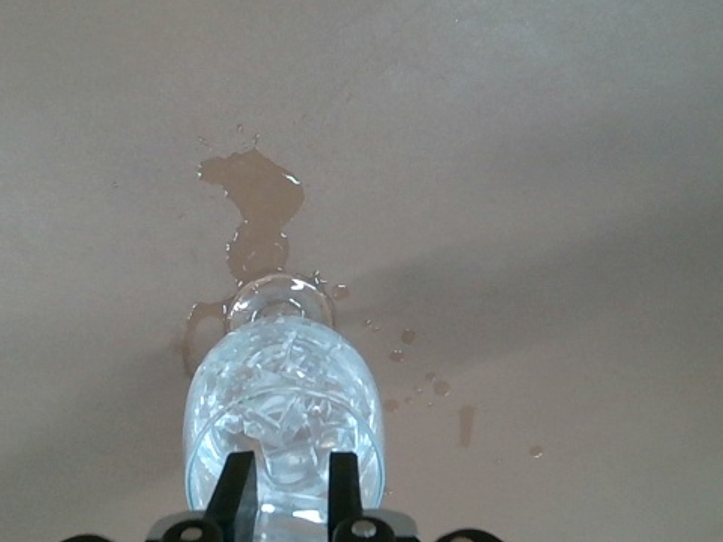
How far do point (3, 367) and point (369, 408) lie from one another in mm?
284

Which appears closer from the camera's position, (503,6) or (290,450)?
(290,450)

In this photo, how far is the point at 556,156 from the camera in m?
0.382

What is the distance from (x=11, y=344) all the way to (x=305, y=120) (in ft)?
0.763

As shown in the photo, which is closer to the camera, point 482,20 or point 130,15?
point 130,15

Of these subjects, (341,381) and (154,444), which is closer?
(341,381)

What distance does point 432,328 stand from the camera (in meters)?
0.390

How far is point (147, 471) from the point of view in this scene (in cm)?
37.9

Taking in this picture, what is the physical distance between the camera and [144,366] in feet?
1.206

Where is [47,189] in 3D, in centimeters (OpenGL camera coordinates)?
(-19.0, 4.9, -34.2)

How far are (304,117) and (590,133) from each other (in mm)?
184

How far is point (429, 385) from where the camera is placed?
397 mm

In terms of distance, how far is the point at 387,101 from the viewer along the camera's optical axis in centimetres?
36.2

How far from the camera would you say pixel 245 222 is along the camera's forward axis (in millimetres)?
362

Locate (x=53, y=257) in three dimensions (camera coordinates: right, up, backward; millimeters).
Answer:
(-190, 8, -349)

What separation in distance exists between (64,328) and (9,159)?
4.24 inches

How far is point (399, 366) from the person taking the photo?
1.284 feet

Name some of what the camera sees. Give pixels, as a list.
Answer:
- glass [281, 405]
